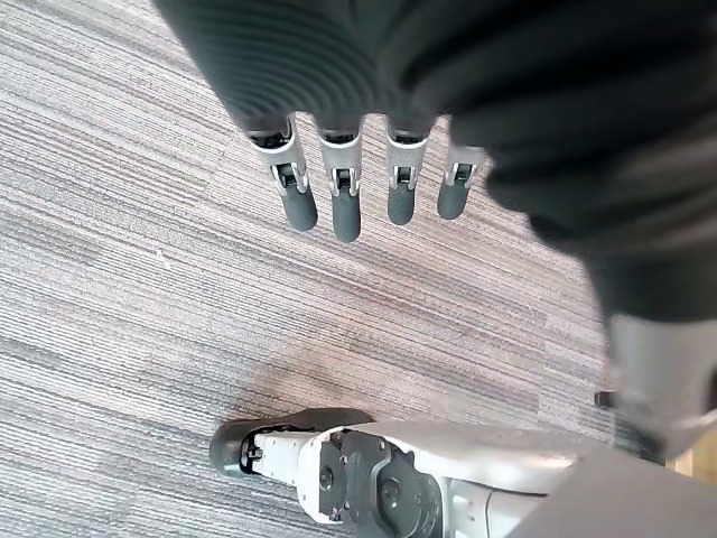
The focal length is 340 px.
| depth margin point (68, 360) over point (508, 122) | 0.32 m |
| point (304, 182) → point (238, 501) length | 0.39 m |
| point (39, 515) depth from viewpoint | 0.34 m |
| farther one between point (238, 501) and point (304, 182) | point (238, 501) |
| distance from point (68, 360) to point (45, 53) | 0.40 m |
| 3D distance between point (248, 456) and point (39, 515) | 0.21 m |
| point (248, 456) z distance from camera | 0.35 m |
